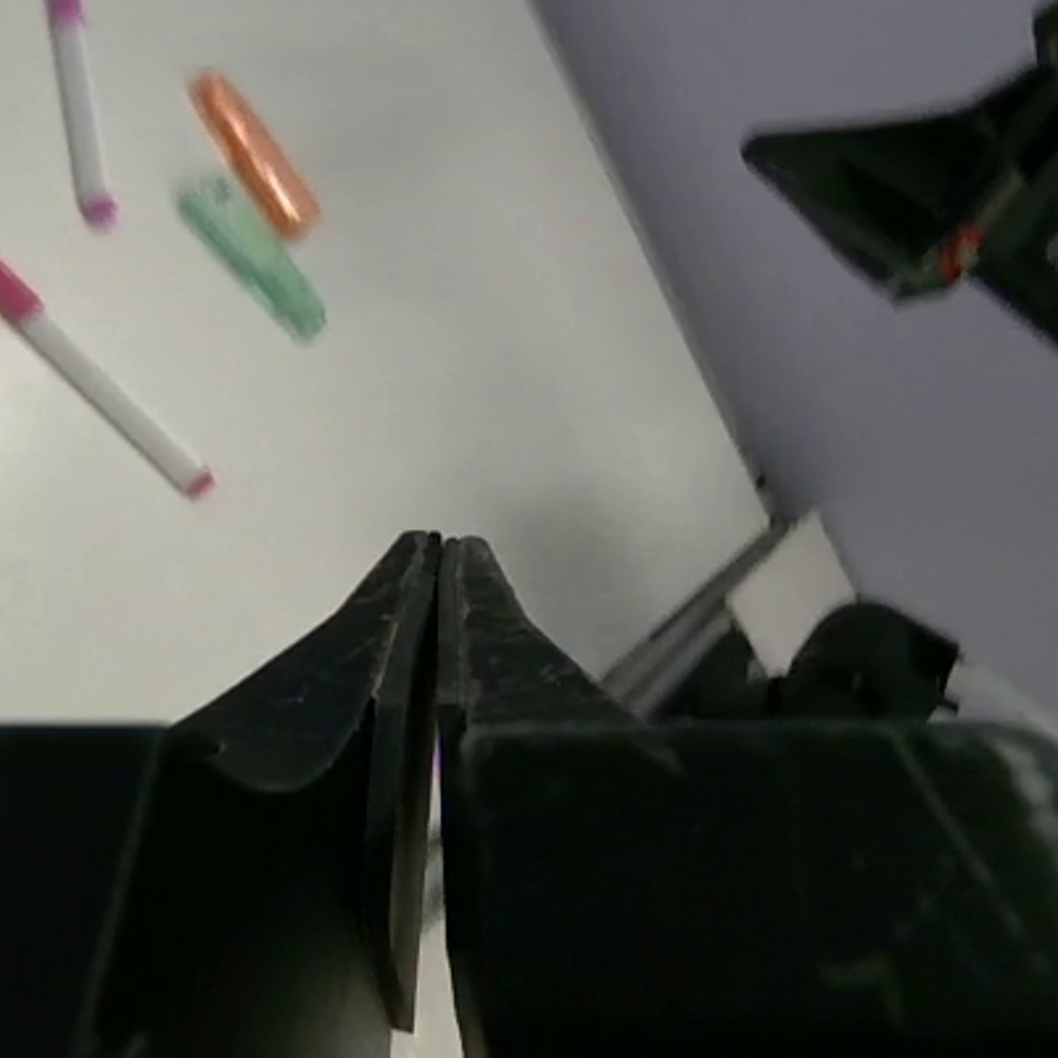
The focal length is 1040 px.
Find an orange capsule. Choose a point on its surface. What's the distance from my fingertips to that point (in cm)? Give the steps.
Where the fingertips would meet: pixel (439, 552), depth ~ 14.9 cm
Orange capsule: pixel (251, 154), depth ~ 46.8 cm
Forward = object depth - fingertip depth = 46.8 - 14.9 = 31.9 cm
Right of the fingertips ~ -9.8 cm
Down from the fingertips ~ -14.6 cm
Total distance = sqrt(forward**2 + right**2 + down**2) = sqrt(31.9**2 + (-9.8)**2 + (-14.6)**2) = 36.4 cm
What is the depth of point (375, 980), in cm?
8.1
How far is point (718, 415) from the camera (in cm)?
73.5
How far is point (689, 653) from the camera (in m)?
0.605
